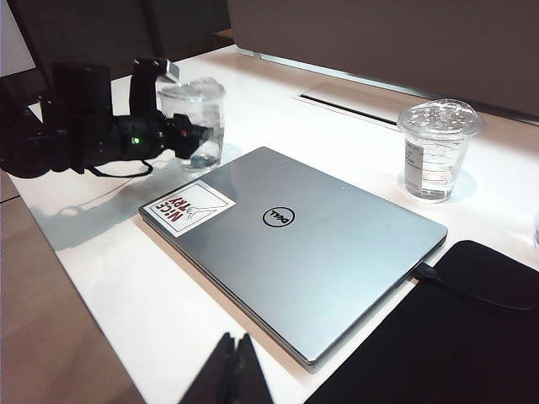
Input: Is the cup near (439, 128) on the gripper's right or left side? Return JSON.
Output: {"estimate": "right"}
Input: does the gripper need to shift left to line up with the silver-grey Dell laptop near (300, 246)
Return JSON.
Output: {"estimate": false}
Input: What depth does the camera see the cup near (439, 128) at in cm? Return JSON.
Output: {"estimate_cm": 45}
